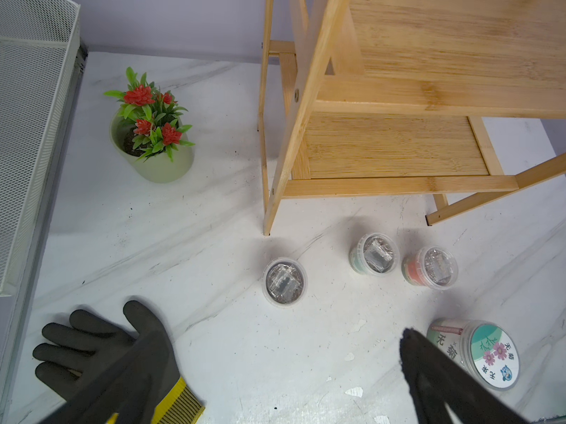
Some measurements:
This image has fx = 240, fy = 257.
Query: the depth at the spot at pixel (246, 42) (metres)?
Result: 0.539 metres.
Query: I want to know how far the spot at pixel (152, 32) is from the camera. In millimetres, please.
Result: 507 millimetres.
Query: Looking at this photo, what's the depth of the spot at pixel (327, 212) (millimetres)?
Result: 467 millimetres.
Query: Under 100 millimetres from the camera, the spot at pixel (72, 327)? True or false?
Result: False.
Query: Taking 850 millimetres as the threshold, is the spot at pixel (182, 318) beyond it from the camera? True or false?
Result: False.
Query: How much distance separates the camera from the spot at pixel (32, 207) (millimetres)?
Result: 249 millimetres.
